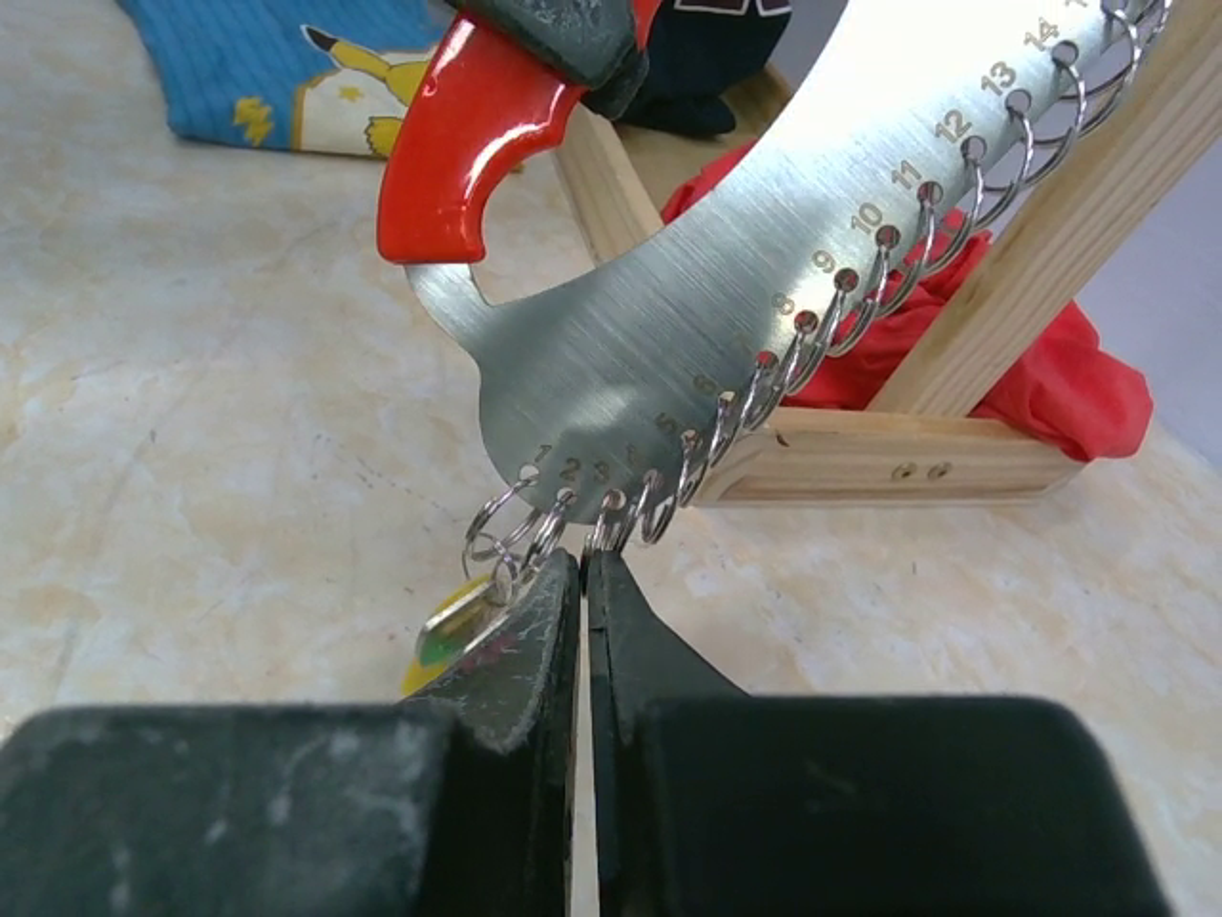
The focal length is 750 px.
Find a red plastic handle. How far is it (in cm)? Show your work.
Location: (489, 106)
Opposite edges: (414, 263), (521, 49)
Apparent size = √((521 − 414)² + (263 − 49)²) = 239 px
Real size ≈ 4.1 cm
Distance = focal length × real size ÷ apparent size = 750 × 4.1 ÷ 239 = 12.9 cm
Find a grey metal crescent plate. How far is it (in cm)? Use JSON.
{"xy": [617, 358], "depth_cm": 14.1}
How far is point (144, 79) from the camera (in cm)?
44.0
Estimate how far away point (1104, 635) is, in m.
0.374
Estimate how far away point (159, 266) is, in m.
0.340
